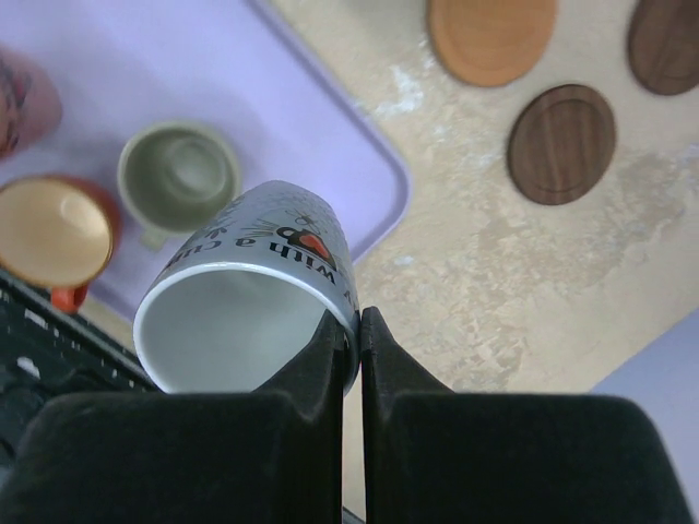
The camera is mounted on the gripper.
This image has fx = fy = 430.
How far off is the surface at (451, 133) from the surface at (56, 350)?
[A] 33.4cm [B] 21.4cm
[A]
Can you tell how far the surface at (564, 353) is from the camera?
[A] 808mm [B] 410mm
[B]
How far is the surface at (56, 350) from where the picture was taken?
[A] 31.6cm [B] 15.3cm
[A]
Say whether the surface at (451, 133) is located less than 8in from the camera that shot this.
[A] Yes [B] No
[B]
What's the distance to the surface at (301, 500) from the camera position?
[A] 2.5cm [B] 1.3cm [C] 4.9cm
[C]
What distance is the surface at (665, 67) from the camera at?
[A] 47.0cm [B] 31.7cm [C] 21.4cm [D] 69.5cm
[B]
